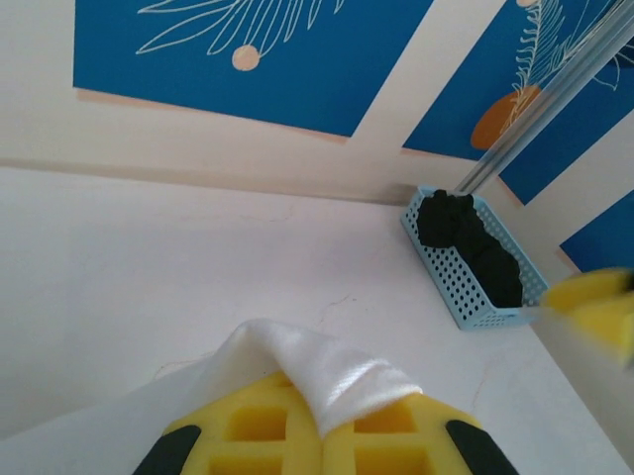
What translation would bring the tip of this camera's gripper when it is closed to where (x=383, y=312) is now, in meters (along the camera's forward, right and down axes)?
(0.522, 0.103, 0.084)

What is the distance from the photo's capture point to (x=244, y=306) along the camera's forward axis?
1.667 feet

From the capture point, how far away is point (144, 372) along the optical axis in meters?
0.401

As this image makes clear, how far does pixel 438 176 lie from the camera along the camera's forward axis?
87.3 cm

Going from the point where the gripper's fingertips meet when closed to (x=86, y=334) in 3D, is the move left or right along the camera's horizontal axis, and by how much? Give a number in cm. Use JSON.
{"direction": "left", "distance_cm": 24.1}

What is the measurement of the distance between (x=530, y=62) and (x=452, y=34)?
0.694 feet

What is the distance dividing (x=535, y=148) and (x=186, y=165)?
70.3cm

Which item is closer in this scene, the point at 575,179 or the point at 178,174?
the point at 178,174

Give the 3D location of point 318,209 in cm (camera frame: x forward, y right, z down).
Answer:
(71.5, 0.2, -5.1)

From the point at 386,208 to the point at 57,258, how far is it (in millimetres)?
588

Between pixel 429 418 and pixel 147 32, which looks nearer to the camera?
pixel 429 418

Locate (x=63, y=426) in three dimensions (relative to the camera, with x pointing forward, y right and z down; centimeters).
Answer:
(34.2, -22.5, 16.8)

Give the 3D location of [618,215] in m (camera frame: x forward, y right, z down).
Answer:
(0.696, 0.544, -0.039)

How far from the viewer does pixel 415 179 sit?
847mm

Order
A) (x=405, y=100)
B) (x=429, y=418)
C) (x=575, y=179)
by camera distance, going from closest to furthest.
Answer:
(x=429, y=418), (x=405, y=100), (x=575, y=179)

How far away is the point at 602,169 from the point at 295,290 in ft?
2.024

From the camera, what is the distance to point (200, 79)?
49.8 cm

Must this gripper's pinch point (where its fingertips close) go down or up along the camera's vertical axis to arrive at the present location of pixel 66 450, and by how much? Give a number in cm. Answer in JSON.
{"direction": "down", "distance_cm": 14.9}

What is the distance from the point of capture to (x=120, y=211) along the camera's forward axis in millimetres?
518

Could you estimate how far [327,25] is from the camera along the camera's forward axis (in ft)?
1.649

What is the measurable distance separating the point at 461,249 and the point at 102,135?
1.880 ft

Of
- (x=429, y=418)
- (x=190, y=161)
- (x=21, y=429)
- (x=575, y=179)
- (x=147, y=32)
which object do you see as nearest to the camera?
(x=429, y=418)

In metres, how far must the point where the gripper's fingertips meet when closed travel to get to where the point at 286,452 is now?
0.036

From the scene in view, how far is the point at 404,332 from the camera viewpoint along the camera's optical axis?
607mm

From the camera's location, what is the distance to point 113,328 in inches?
16.40

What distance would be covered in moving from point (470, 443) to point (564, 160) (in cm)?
87.4

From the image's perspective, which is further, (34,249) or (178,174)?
(178,174)
